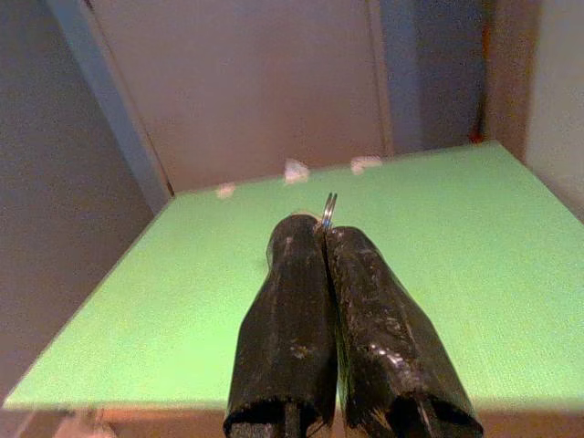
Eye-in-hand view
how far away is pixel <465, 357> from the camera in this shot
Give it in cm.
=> 29.9
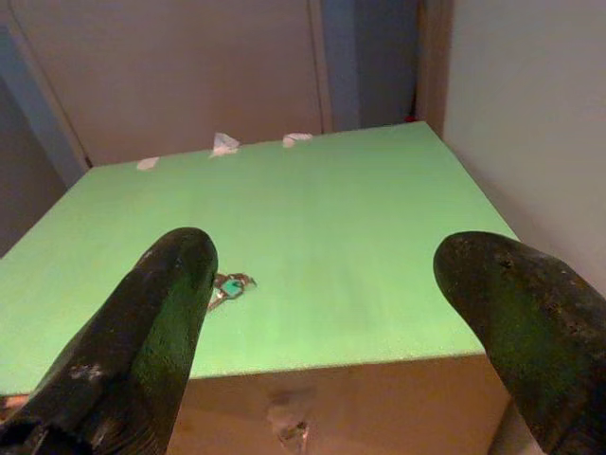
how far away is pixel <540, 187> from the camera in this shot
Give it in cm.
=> 39.5
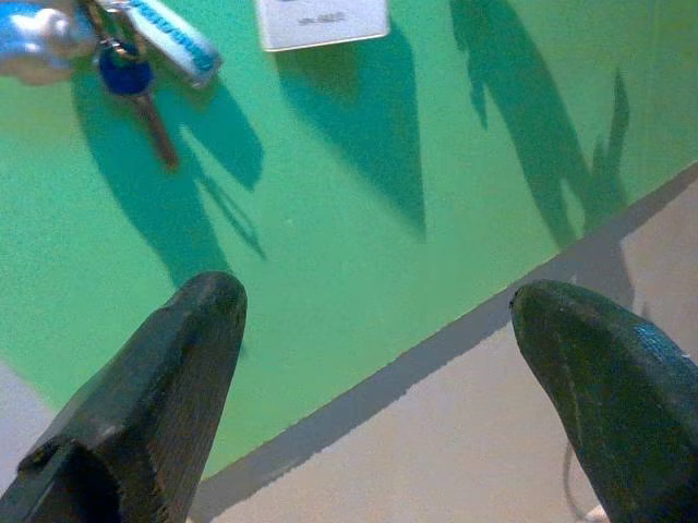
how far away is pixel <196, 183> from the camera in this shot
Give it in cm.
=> 19.5
